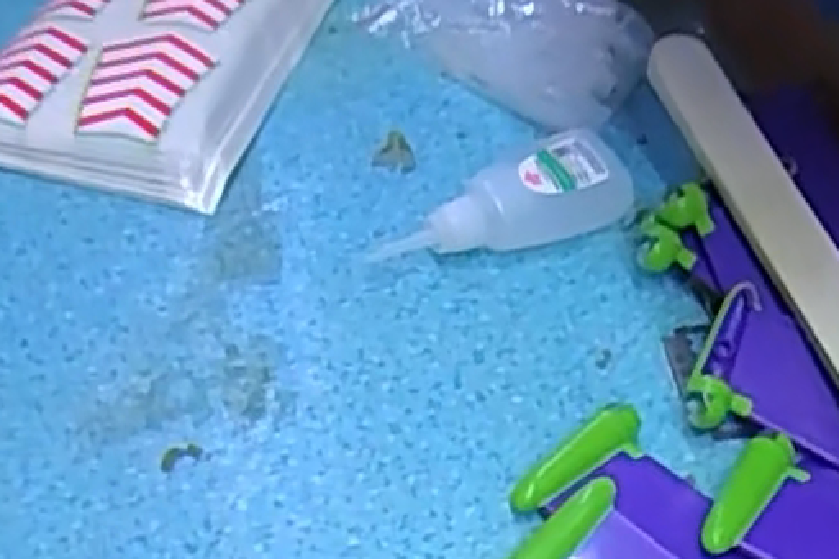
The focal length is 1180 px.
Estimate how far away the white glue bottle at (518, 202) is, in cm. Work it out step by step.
Opposite edges: (369, 257), (628, 170)
Real span ≈ 8.7 cm
Span in pixels = √((628 − 369)² + (257 − 170)²) = 273 px
Distance = focal length × real span ÷ span in pixels = 1180 × 8.7 ÷ 273 = 37.6 cm
